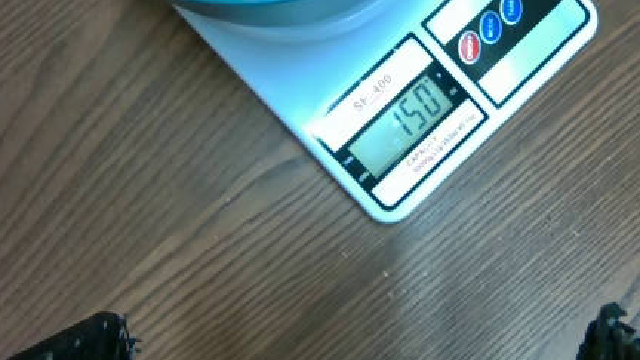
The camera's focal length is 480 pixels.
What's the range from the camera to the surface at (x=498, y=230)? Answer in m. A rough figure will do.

0.24 meters

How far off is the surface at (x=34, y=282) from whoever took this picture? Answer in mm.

252 millimeters

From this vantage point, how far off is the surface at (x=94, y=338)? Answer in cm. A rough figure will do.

9 centimeters

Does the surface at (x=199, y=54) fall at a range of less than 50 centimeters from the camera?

yes

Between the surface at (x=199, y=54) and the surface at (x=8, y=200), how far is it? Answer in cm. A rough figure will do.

12 centimeters

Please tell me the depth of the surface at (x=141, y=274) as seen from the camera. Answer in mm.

248 millimeters

